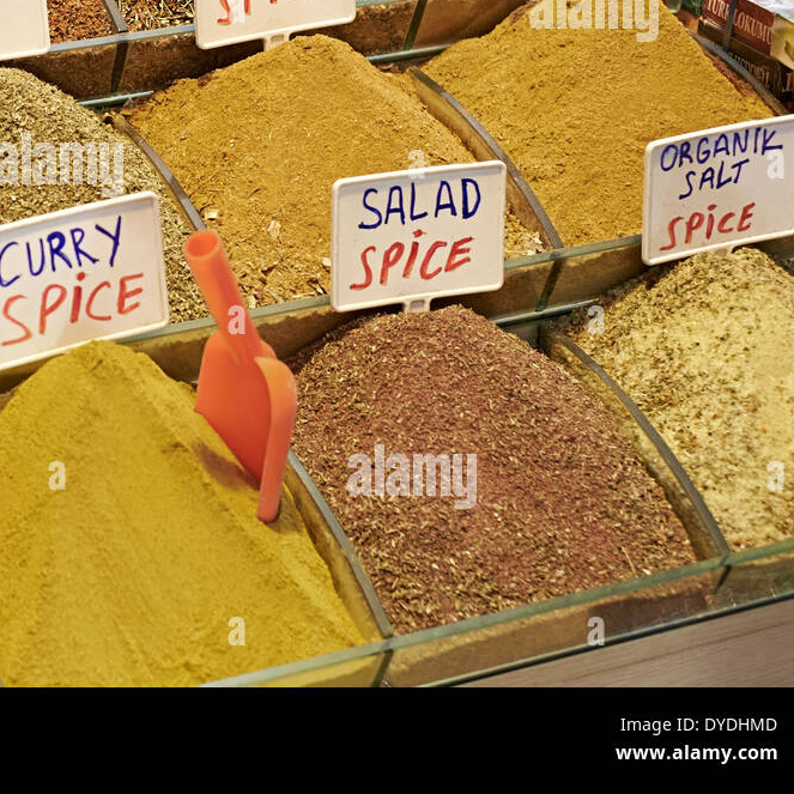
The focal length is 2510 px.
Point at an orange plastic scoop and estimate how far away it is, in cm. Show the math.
Pixel: (243, 377)
Endpoints: (202, 230), (277, 514)
Span in the image = √((277 − 202)² + (514 − 230)²) = 294 px
Physical span ≈ 17.8 cm
Depth = focal length × physical span / span in the image = 2510 × 17.8 / 294 = 152.0 cm
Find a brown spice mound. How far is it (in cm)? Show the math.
Pixel: (292, 155)
Endpoints: (165, 161), (461, 145)
Span in the image = √((461 − 165)² + (161 − 145)²) = 296 px
Physical span ≈ 21.1 cm
Depth = focal length × physical span / span in the image = 2510 × 21.1 / 296 = 178.9 cm
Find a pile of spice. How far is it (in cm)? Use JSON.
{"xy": [121, 534], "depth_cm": 150.9}
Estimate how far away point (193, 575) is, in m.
1.494
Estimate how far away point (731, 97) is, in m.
1.876
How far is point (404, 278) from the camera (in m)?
1.684
